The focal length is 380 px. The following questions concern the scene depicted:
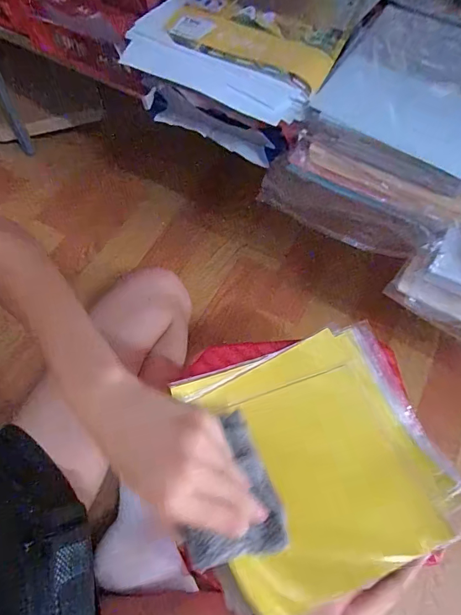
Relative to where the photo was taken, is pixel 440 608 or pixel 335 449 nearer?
pixel 335 449

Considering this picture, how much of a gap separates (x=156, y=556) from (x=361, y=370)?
1.159 feet

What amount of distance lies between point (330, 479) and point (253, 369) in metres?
0.126

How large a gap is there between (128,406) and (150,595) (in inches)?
14.60

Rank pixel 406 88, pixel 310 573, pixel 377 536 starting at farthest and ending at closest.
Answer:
pixel 406 88, pixel 377 536, pixel 310 573

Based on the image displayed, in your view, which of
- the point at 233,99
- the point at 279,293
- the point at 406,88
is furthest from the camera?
the point at 279,293

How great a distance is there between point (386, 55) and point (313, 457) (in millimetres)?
525

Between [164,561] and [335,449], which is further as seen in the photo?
[164,561]

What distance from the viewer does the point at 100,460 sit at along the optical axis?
1.773ft

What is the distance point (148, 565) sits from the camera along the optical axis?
0.476 meters

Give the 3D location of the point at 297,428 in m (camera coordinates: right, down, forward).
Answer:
(0.065, 0.120, 0.381)

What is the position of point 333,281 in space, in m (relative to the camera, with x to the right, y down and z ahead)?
(0.195, -0.047, 0.751)

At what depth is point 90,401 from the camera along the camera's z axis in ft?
0.853

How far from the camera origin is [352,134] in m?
0.454

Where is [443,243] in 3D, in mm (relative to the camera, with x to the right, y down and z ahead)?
(255, -76, 483)

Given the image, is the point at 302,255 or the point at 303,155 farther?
the point at 302,255

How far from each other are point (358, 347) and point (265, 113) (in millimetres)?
280

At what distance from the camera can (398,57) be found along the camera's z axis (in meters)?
0.548

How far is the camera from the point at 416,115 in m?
0.525

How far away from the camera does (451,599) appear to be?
0.564 metres

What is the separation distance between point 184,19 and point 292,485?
546 millimetres

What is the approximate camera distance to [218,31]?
19.28 inches

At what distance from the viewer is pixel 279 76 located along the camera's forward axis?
1.485 ft
